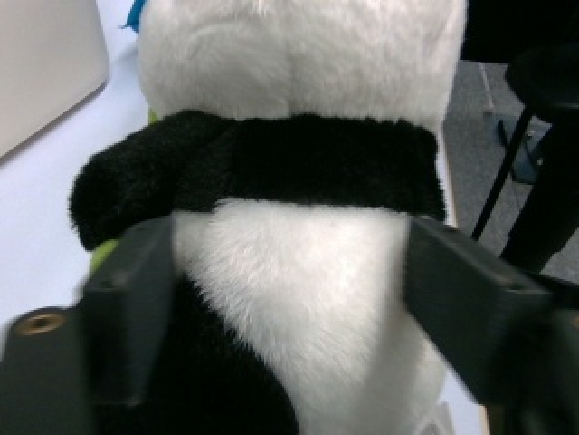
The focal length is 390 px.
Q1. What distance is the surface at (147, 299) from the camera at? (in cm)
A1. ~7.4cm

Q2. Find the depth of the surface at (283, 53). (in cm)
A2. ~11.8cm

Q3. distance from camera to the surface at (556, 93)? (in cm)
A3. ~33.0cm

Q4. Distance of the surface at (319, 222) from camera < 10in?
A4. Yes

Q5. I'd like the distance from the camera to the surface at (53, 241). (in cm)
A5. ~23.0cm

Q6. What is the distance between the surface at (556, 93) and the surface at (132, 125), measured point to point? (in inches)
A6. ~13.2in

